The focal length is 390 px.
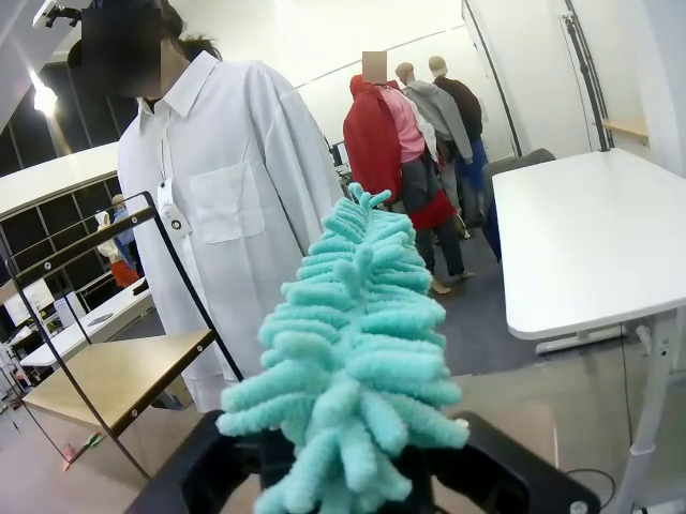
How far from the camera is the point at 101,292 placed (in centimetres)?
585.9

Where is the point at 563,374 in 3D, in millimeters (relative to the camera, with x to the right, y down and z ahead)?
(933, 451, 1413)

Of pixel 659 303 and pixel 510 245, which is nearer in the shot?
pixel 659 303

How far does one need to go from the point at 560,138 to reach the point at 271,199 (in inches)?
129.48

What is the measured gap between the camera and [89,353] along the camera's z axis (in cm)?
60.8

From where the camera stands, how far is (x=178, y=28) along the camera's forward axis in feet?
2.100

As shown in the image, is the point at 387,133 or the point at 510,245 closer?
the point at 510,245

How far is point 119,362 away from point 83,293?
6.559 meters

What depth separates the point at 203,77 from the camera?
24.26 inches

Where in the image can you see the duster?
(348, 363)

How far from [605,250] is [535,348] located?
1.201 metres

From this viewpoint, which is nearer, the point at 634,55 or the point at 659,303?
the point at 659,303

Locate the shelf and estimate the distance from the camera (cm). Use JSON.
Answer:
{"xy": [112, 375], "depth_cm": 46.7}

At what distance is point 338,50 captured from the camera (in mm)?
5084

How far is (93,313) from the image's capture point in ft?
6.514

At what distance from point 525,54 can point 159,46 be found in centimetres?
327.9

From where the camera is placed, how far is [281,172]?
64.1cm

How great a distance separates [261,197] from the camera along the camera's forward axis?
25.37 inches

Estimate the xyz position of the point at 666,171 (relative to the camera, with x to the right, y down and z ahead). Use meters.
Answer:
(0.954, -0.285, 0.827)
